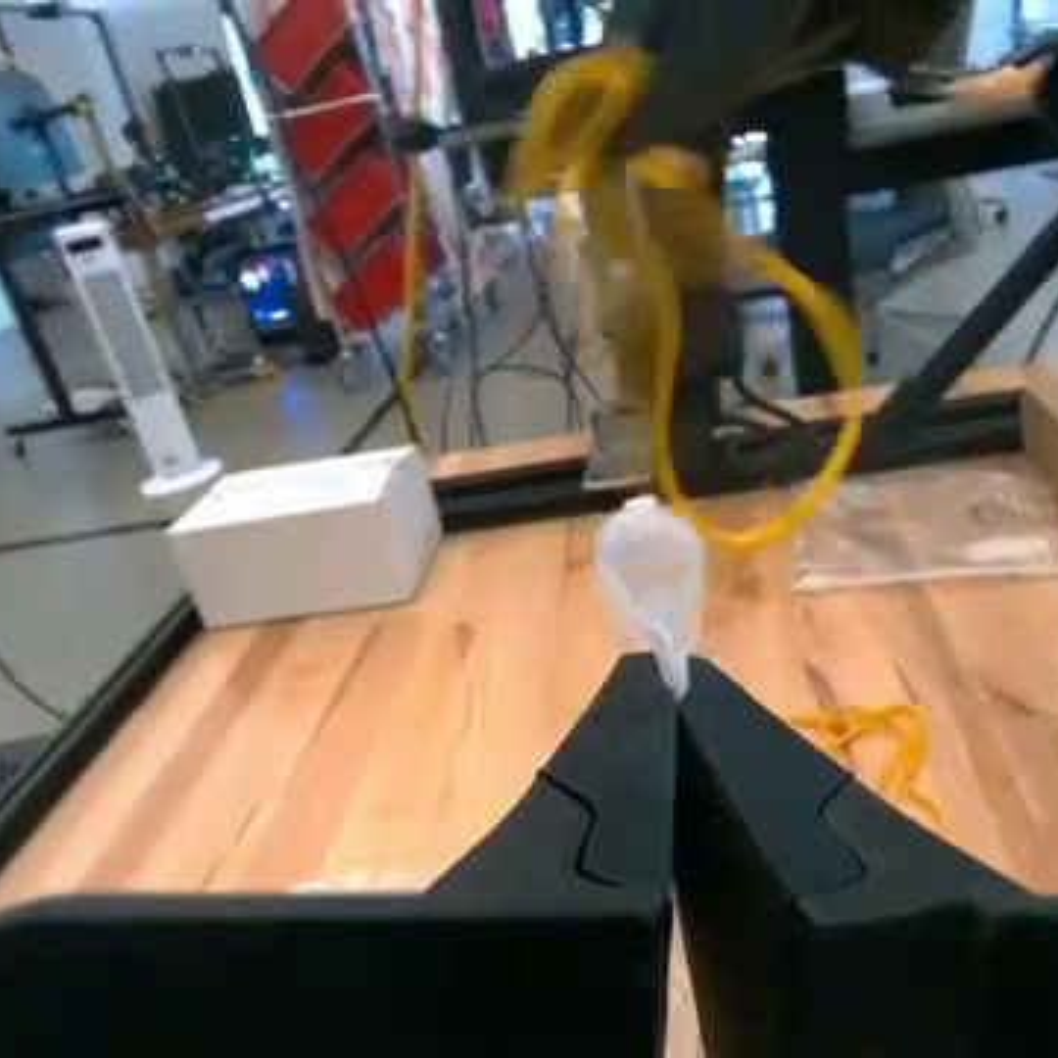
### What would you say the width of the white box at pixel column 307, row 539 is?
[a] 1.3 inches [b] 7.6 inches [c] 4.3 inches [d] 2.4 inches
[c] 4.3 inches

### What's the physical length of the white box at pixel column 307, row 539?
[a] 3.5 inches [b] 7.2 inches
[b] 7.2 inches

